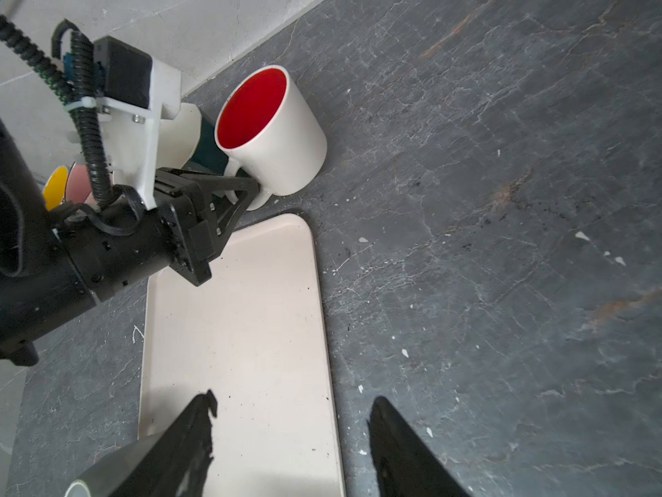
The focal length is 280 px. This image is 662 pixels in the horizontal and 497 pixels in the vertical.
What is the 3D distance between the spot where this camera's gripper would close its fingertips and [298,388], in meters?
0.201

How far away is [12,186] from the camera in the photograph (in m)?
0.111

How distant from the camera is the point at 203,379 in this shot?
31.8 centimetres

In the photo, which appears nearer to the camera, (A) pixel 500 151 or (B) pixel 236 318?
(A) pixel 500 151

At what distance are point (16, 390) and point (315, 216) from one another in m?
0.753

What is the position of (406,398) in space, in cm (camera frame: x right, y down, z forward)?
(6.1, 11.8, 24.6)

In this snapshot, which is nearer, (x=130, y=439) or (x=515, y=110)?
(x=515, y=110)

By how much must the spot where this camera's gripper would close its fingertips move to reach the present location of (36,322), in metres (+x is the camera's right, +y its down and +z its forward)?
(-0.150, -0.011, 0.041)

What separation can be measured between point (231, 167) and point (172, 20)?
33.6cm

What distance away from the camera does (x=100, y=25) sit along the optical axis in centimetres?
37.7

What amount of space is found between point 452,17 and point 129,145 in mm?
340

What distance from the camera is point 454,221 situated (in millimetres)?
268

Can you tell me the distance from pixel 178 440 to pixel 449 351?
22.6cm

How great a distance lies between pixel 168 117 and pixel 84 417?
48.0 centimetres

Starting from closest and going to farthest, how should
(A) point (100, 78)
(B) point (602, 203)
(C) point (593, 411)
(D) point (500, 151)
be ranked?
(A) point (100, 78) < (C) point (593, 411) < (B) point (602, 203) < (D) point (500, 151)

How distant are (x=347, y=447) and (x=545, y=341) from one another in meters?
0.174

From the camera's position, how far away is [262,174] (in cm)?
25.8

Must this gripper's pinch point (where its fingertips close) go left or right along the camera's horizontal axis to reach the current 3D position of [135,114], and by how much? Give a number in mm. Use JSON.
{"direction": "left", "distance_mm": 106}

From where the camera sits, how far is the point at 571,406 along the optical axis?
21.4 cm

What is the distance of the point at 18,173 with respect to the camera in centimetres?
11.4

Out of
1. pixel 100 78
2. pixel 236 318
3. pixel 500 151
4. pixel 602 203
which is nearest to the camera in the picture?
pixel 100 78

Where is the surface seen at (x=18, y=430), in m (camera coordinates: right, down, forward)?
(-0.589, 0.323, 0.441)

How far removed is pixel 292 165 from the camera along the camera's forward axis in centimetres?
26.2

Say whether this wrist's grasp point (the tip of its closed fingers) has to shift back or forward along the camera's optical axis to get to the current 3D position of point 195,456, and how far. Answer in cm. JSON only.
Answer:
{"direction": "back", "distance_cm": 2.4}

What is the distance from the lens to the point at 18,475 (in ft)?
1.344

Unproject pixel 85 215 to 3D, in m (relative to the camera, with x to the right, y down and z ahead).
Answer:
(-0.159, -0.020, 0.158)

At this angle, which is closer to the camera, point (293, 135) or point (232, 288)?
point (293, 135)
